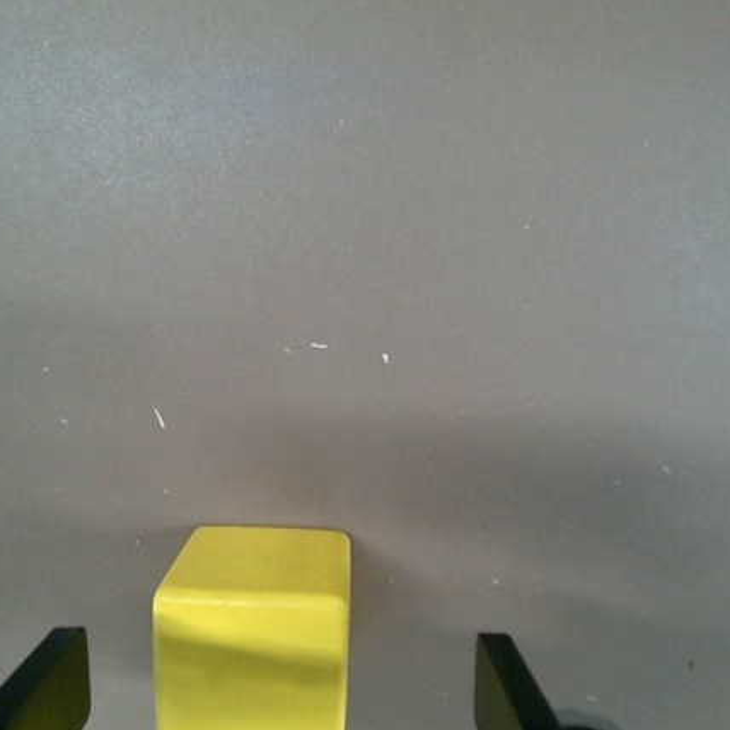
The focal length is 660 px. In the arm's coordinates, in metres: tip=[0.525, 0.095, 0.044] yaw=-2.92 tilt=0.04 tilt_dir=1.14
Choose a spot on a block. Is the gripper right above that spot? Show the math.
Block: pixel (253, 601)
Spot straight below the gripper: (289, 641)
Gap right in the picture ≈ -0.009 m
Gap up in the picture ≈ 0.010 m
Picture right, in the arm's axes = (cos(yaw), sin(yaw)) = (cos(-2.92), sin(-2.92)) = (-0.976, -0.220)
Picture up, in the arm's axes = (-sin(yaw), cos(yaw)) = (0.220, -0.976)
Move = gap right × picture right + gap up × picture up = -0.009 × (-0.976, -0.220) + 0.010 × (0.220, -0.976) = (0.011, -0.008) m
New position = tip + move = (0.525, 0.095) + (0.011, -0.008) = (0.536, 0.087) m
Distance to move = √(0.011² + (-0.008)²) = 0.014 m
Lined up (within 0.02 m)? 0.014 < 0.02, so yes
